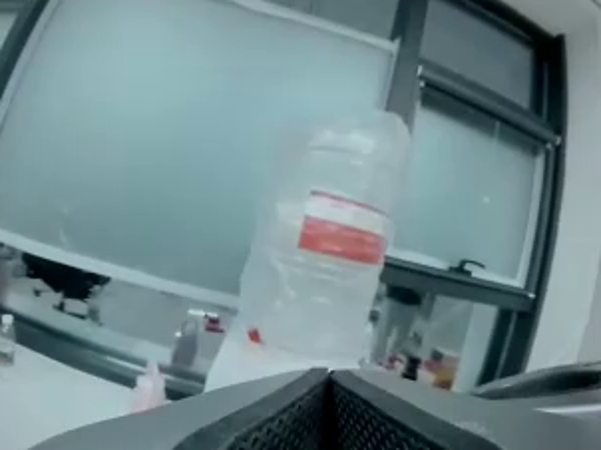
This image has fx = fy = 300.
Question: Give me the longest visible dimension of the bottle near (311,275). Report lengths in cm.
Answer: 41.8 centimeters.

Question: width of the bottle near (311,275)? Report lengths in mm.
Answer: 230 millimeters.

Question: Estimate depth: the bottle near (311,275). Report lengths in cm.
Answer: 48.7 centimeters.

